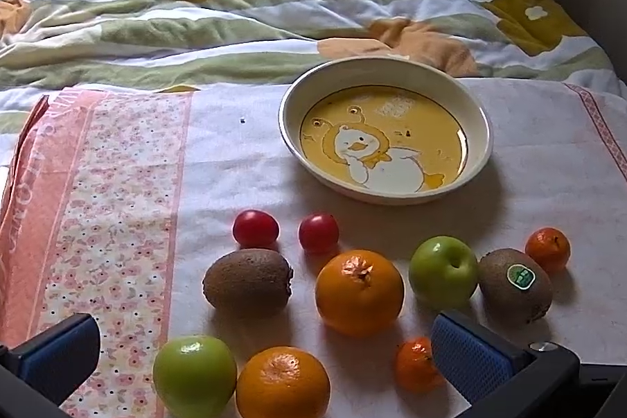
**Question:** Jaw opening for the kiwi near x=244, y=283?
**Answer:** about 6.2cm

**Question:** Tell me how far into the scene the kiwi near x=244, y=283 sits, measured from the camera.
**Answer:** about 35.0cm

